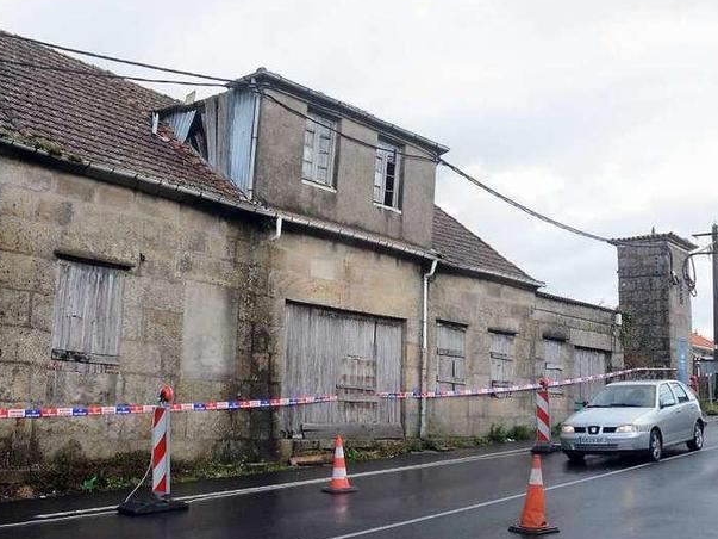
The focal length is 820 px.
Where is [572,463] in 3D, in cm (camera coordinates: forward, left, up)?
(1439, -371, -337)

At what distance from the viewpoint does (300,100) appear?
16237mm

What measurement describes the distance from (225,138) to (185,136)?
1.06m

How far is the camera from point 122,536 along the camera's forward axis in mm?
8133

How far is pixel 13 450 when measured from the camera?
1121 centimetres

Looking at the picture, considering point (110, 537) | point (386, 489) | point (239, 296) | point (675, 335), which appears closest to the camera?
point (110, 537)

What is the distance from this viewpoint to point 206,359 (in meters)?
14.0

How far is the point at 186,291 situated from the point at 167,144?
3.54 meters

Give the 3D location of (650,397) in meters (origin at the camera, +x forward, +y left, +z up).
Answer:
(15.34, -5.40, -2.37)

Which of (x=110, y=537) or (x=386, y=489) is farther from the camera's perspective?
(x=386, y=489)

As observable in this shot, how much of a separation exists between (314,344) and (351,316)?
123cm

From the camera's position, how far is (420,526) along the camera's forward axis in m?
8.63

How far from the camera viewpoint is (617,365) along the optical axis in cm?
2554

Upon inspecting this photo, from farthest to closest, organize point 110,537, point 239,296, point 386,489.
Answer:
point 239,296 > point 386,489 > point 110,537

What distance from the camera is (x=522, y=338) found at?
70.7ft

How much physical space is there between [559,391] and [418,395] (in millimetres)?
6767

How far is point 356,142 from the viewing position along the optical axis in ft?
56.4

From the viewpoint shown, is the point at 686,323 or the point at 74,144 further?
the point at 686,323

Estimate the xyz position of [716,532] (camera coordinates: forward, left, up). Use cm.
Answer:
(814, -350, -258)

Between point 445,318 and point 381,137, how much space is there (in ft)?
14.6

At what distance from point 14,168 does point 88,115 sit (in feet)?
10.4

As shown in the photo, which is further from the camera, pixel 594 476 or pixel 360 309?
pixel 360 309

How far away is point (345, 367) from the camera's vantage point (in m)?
16.6
